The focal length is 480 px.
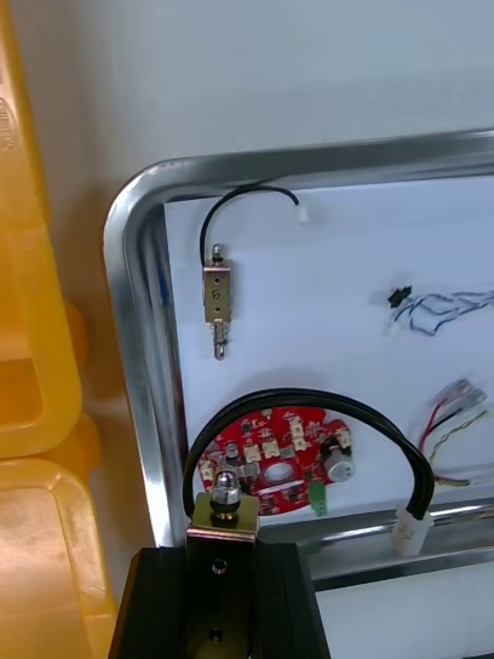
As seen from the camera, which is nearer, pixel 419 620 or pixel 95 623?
pixel 95 623

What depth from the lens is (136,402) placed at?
236mm

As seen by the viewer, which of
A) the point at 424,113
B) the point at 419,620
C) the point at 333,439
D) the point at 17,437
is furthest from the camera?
the point at 419,620

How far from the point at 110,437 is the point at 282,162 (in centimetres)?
17.6

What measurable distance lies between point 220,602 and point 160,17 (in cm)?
22.9

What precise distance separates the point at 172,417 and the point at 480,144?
0.203 meters

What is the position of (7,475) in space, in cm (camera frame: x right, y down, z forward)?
(-10.2, 6.2, 19.6)

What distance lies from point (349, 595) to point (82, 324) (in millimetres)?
270

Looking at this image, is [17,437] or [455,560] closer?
[17,437]

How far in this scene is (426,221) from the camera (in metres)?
0.259

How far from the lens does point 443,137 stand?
8.61 inches

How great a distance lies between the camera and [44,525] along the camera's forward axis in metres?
0.265

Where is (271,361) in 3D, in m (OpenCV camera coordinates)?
(0.014, 0.018, 0.269)

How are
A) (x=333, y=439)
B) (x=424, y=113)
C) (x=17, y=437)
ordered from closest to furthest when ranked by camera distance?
1. (x=17, y=437)
2. (x=424, y=113)
3. (x=333, y=439)

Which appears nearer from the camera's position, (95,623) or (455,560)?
(95,623)

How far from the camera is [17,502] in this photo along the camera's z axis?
25.7cm

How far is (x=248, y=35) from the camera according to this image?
0.219 meters

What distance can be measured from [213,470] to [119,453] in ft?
0.185

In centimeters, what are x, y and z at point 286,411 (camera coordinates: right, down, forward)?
(2.1, 4.5, 26.4)

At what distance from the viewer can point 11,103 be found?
0.508ft

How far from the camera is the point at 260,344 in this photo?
26.5 cm

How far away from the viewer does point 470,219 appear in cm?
26.3

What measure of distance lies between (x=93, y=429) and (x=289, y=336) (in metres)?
0.122
